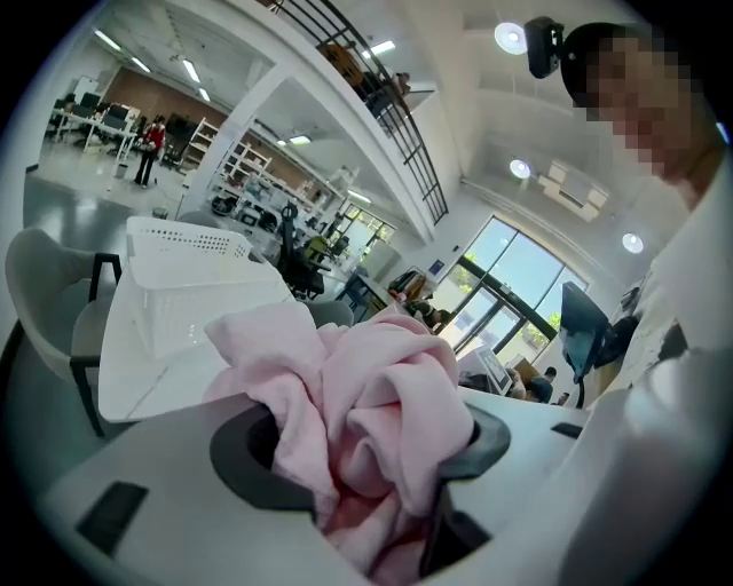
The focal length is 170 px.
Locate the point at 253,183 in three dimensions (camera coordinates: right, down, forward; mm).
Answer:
(-1560, -1565, 1946)

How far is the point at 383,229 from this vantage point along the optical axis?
6.28 m

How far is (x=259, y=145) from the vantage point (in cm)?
453.4

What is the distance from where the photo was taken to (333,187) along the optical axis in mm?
2752

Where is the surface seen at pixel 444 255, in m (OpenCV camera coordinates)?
(2.503, -1.224, 5.081)

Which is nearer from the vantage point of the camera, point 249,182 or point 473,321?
point 249,182

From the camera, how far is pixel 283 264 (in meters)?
1.73

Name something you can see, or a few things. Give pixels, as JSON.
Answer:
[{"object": "pink garment", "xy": [367, 418]}, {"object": "basket", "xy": [190, 282]}]

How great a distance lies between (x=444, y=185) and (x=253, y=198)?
4921mm

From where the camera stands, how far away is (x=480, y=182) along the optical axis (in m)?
4.27

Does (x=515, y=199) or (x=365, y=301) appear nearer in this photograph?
(x=365, y=301)

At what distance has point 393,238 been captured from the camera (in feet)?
19.92

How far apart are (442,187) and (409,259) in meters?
2.47

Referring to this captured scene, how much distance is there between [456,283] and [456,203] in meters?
2.75

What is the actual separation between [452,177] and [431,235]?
1933 millimetres

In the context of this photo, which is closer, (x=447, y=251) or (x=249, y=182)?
(x=249, y=182)

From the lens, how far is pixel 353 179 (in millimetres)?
2793

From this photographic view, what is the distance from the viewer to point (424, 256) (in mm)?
5402
